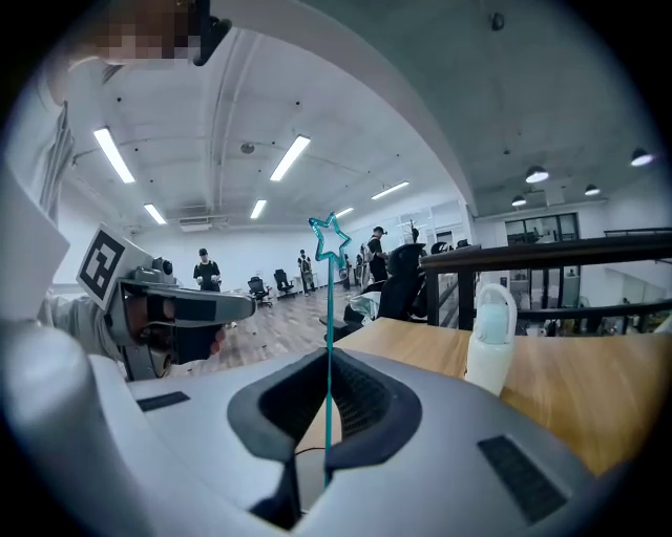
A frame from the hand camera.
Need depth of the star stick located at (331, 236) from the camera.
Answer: 18.5 ft from the camera.
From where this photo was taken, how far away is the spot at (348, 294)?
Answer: 15.8 ft from the camera.
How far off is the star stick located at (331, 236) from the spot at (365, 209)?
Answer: About 5.5 ft.
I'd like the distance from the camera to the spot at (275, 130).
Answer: It's about 7.4 ft away.
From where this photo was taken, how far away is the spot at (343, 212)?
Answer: 18.5 ft or so.
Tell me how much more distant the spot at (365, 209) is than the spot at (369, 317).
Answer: Just about 14.3 ft.
